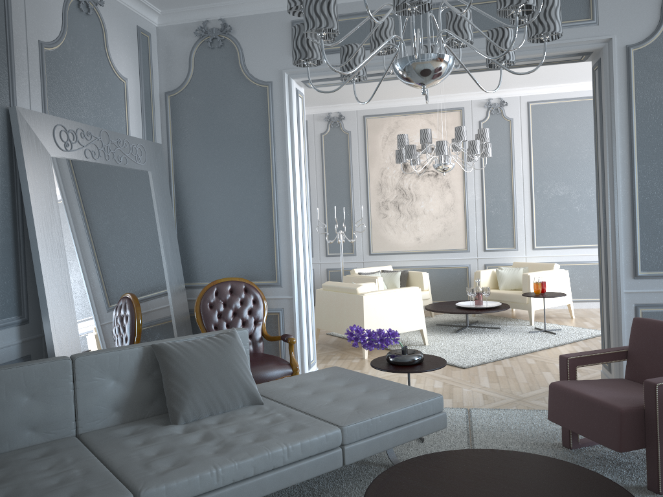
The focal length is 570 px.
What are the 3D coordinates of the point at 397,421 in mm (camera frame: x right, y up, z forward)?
(276, -770, 2412)

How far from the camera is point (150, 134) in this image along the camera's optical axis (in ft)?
13.3

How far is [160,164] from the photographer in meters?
4.04

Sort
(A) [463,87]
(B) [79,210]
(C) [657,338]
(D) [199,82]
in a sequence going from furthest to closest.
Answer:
1. (A) [463,87]
2. (D) [199,82]
3. (B) [79,210]
4. (C) [657,338]

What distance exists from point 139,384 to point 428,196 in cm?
550

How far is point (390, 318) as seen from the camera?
16.7 ft

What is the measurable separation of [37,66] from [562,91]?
237 inches

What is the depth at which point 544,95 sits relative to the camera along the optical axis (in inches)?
279

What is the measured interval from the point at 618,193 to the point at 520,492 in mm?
2314

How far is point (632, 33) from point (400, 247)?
4315mm

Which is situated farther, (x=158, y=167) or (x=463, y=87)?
(x=463, y=87)

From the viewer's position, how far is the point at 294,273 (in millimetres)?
4035

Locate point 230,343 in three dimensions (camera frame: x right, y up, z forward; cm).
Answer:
(-46, -48, 259)

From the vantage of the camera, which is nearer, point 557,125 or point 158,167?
point 158,167

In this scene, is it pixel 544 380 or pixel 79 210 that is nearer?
pixel 79 210

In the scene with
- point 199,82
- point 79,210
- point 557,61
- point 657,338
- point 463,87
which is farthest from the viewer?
point 463,87

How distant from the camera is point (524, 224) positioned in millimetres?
7172

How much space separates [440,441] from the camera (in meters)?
2.98

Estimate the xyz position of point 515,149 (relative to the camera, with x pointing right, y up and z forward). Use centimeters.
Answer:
(229, 112, 717)

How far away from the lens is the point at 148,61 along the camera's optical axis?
406cm

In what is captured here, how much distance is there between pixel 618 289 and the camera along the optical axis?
3.60 m

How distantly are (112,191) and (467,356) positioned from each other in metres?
3.06

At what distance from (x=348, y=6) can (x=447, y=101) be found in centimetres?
369
